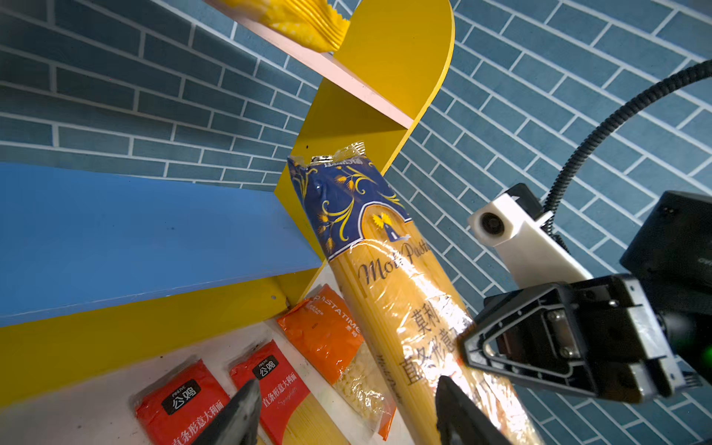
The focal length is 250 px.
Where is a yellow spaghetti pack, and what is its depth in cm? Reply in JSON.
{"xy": [401, 297], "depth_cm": 15.6}
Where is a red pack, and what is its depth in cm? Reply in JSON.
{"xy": [176, 411], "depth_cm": 30.3}
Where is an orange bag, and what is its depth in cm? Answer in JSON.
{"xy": [322, 331], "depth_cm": 48.3}
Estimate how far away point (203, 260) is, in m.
0.330
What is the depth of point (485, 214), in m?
0.198
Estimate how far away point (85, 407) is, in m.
0.285
